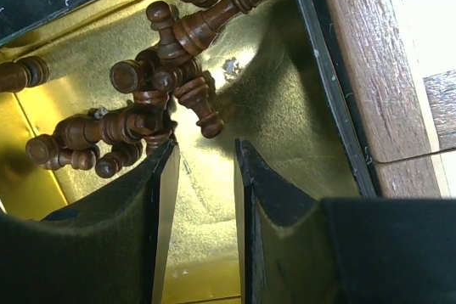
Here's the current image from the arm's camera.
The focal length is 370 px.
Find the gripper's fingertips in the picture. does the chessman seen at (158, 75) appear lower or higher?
higher
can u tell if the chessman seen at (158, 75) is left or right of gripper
left
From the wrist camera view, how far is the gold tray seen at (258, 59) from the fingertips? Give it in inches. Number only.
1.9
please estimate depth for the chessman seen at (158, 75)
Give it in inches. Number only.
6.1
